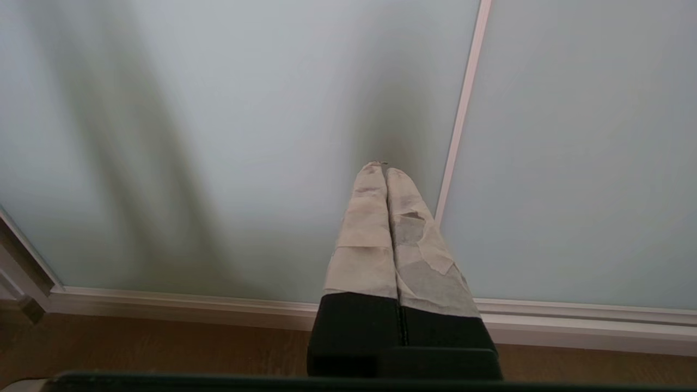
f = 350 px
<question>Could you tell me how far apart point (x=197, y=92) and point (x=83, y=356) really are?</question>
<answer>Approximately 604 millimetres</answer>
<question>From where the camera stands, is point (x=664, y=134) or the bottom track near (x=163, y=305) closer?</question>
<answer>Point (x=664, y=134)</answer>
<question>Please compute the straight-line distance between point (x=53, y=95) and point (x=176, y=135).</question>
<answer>Approximately 170 millimetres</answer>
